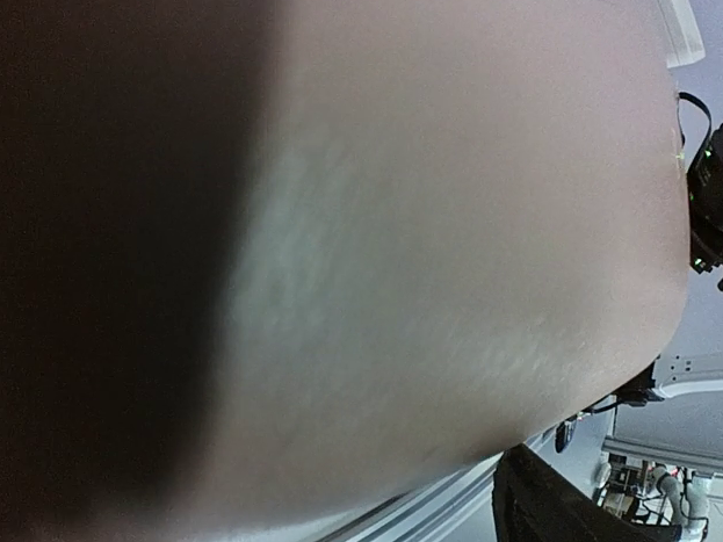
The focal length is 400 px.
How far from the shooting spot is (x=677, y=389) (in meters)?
0.446

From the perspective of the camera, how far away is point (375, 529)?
0.317m

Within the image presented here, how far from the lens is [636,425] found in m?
0.691

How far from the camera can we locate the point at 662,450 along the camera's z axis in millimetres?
621

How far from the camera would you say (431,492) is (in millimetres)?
359

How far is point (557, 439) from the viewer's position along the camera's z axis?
56.1 cm
